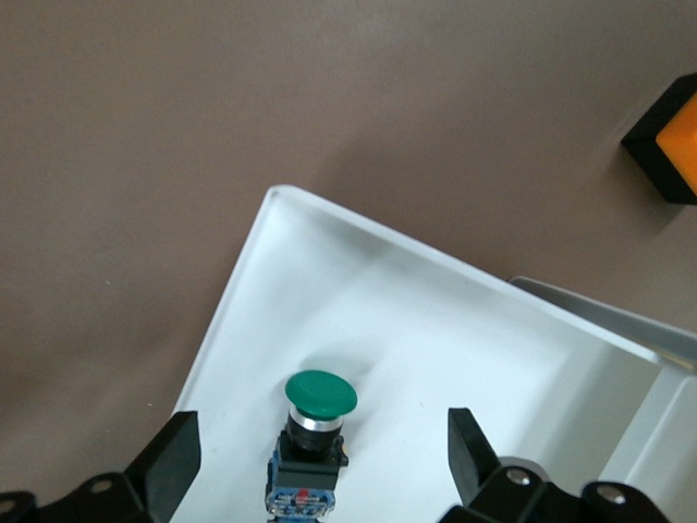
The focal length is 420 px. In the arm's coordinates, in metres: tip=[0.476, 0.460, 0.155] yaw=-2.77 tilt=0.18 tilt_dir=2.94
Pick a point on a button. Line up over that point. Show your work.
Button: pixel (309, 435)
Going straight down, the gripper lands at: (310, 344)
Offset right in the picture ≈ -0.004 m
Offset up in the picture ≈ -0.037 m
Picture right, in the arm's axes = (cos(yaw), sin(yaw)) = (cos(-2.77), sin(-2.77)) = (-0.932, -0.363)
Picture up, in the arm's axes = (-sin(yaw), cos(yaw)) = (0.363, -0.932)
Move = offset right * picture right + offset up * picture up = -0.004 * (-0.932, -0.363) + (-0.037) * (0.363, -0.932) = (-0.010, 0.036) m
Target = tip + move = (0.476, 0.460) + (-0.010, 0.036) = (0.466, 0.496) m
Length of the move = sqrt((-0.010)^2 + 0.036^2) = 0.037 m
Lined up already (within 0.02 m)? 0.037 >= 0.02, so no
